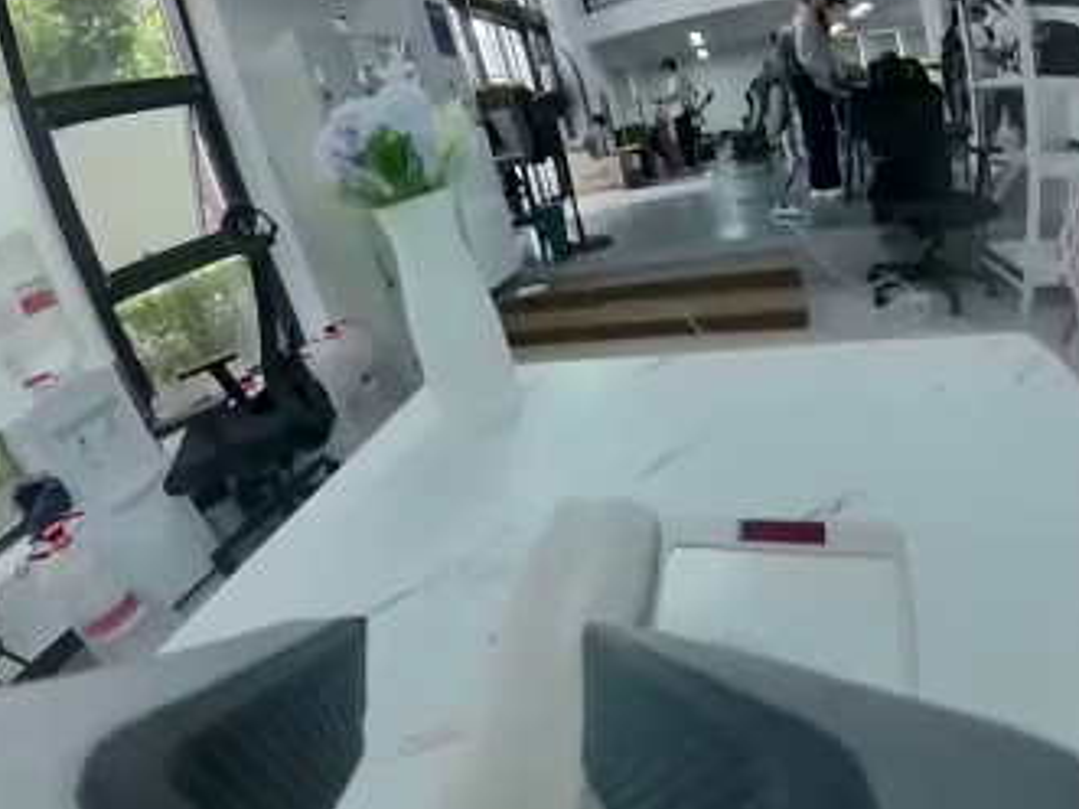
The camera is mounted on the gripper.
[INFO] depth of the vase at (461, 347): 474 millimeters
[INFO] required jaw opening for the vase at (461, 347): 83 millimeters
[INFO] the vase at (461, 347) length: 232 millimeters
